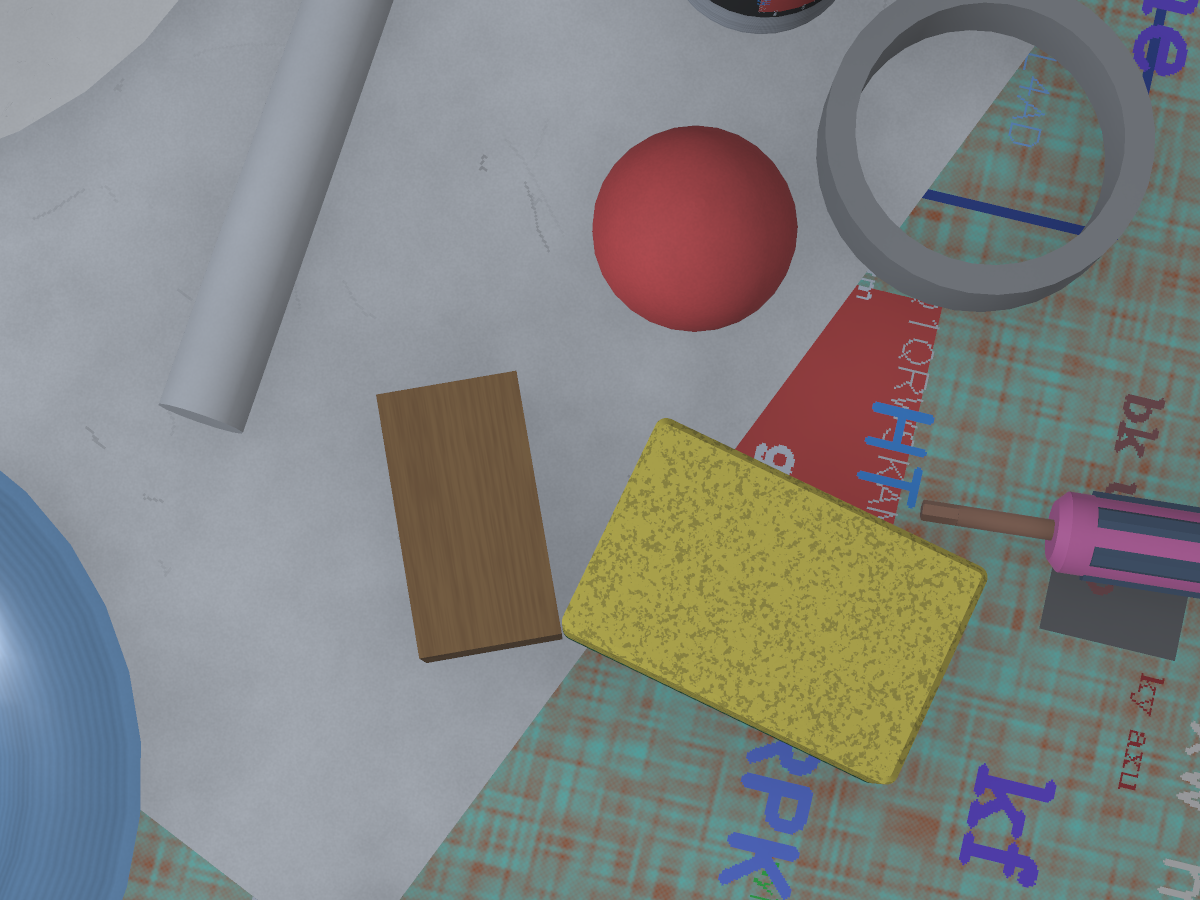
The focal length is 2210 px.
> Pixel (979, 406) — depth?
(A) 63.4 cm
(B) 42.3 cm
(A)
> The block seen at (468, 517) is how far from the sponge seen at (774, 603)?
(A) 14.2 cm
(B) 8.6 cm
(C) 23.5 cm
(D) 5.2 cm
(B)
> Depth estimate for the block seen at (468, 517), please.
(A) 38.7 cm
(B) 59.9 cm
(B)
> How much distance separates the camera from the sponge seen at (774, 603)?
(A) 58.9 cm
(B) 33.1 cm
(A)
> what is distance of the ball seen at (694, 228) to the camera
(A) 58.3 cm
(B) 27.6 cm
(A)
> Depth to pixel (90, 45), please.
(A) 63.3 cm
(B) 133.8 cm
(A)
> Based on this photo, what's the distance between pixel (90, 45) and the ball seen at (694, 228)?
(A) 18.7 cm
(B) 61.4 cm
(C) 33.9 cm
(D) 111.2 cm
(A)
